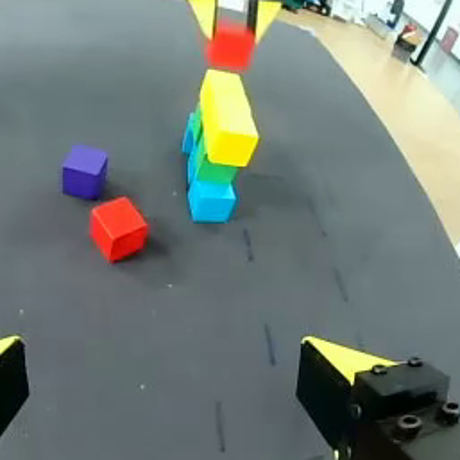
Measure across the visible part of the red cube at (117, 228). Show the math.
Actual size ≈ 4.2 cm
Endpoints: (106, 204), (131, 255)
Size in pixels = √((131 − 106)² + (255 − 204)²) = 57 px
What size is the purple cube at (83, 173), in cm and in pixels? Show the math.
Actual size ≈ 4.3 cm
Endpoints: (79, 197), (89, 146)
Size in pixels = √((89 − 79)² + (197 − 146)²) = 52 px
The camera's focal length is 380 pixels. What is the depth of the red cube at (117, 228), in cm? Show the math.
Distance = focal length × actual size / size in pixels = 380 × 4.2 / 57 = 28.0 cm
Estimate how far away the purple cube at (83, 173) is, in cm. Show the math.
Distance = focal length × actual size / size in pixels = 380 × 4.3 / 52 = 31.4 cm
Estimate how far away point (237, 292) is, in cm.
28.1
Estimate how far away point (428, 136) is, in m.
2.350
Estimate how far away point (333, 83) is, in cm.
59.2
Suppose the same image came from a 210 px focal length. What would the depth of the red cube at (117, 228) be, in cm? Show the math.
Distance = focal length × actual size / size in pixels = 210 × 4.2 / 57 = 15.5 cm
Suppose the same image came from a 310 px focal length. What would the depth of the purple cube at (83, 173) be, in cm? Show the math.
Distance = focal length × actual size / size in pixels = 310 × 4.3 / 52 = 25.6 cm
